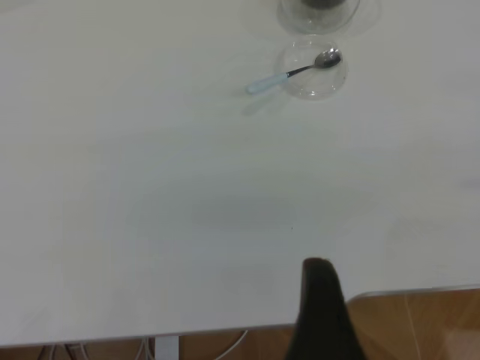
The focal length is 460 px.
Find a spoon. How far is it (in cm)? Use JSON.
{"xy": [328, 59], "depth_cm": 58.3}
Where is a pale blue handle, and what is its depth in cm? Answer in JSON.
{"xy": [259, 86], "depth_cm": 56.9}
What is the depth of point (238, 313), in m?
0.455
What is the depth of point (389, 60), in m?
0.586
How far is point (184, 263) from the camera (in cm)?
47.7
